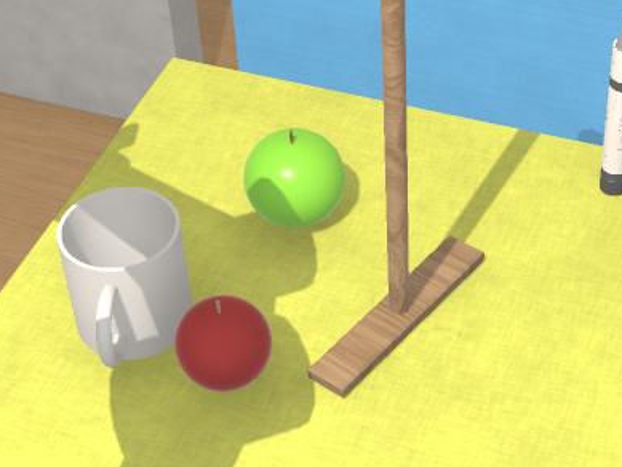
> Give me the depth of the mug seen at 130,295. Answer in inches. Return JSON.
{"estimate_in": 40.4}
> Depth of the marker seen at 621,109 from the viewer in inches? Return JSON.
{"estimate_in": 32.2}
> Tell me the distance between the camera and the point at 136,197. Answer in inches. Return JSON.
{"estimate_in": 42.1}
> distance from camera to the point at 307,215 in inches? Return JSON.
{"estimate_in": 44.0}
> For this photo, is the point at 429,298 or the point at 349,119 closer to the camera? Return JSON.
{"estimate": "point at 429,298"}
